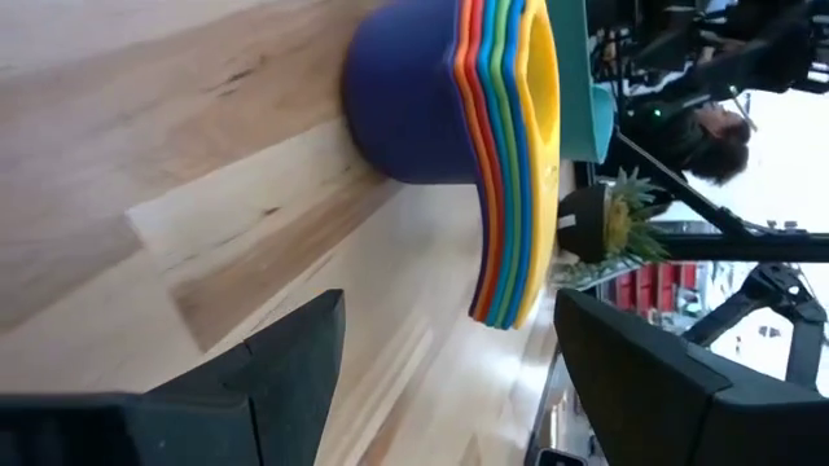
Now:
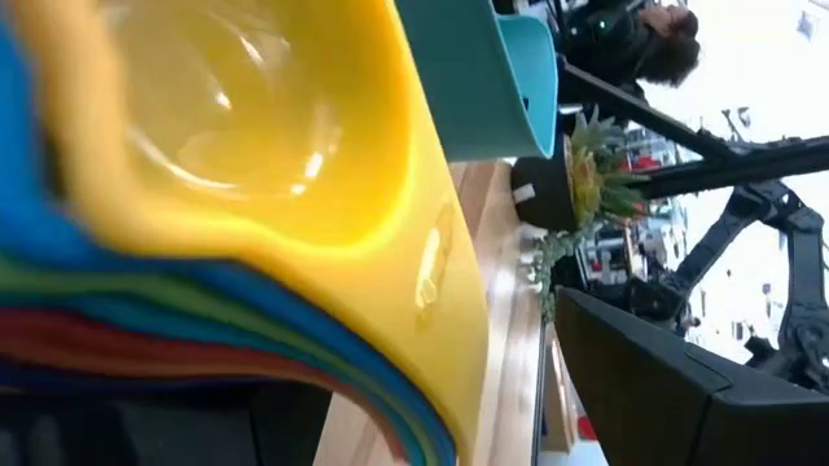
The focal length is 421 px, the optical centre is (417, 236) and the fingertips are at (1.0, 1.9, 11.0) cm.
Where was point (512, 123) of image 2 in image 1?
[584, 135]
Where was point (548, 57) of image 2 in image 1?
[607, 115]
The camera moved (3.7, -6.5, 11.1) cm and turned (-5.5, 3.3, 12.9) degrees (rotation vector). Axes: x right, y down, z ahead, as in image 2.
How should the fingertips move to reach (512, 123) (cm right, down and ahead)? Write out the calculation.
Same point in image 1: (584, 135)
Lens distortion: small
Corrected for the turn = (584, 135) rotated by (5.5, -3.3, -12.9) degrees = (530, 61)
Disparity in y = 61 - 123 = -62 px
Pixels from centre = 61 - 236 = -175 px
Depth = (focal length * move down - pixels from centre * move ahead) / disparity = (421 * (-6.5) - (-175) * 11.1) / (-62) = (-2736.5 - (-1942.5)) / (-62) = -794 / (-62) = 12.8 cm
Right of the camera = (x - centre x) * depth / focal length = (512 - 417) * 12.8 / 421 = 2.9 cm
Down from the camera = (y - centre y) * depth / focal length = (123 - 236) * 12.8 / 421 = -3.4 cm
Offset = (right, down, depth) - fingertips = (2.9, -3.4, 12.8) - (1.0, 1.9, 11.0) = (1.9, -5.3, 1.8) cm
Would closing now pinch that exact spot? no
